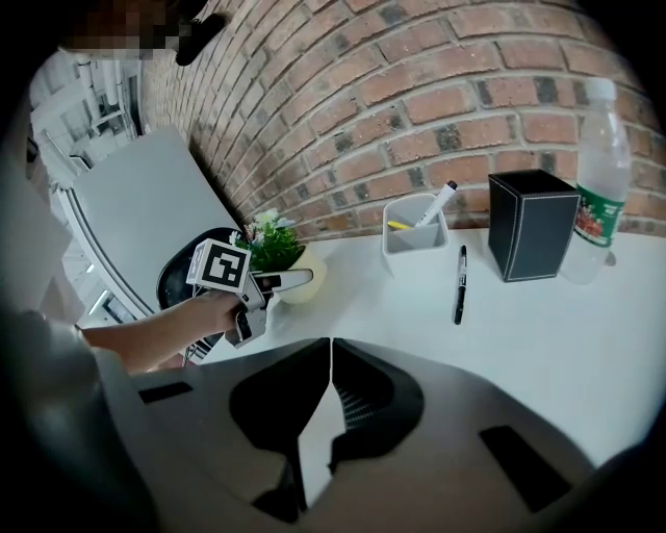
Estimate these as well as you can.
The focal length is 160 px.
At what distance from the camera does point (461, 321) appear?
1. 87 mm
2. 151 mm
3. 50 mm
2.
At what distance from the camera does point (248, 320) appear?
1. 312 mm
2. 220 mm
2.
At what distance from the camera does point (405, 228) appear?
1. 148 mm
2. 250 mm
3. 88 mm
2.
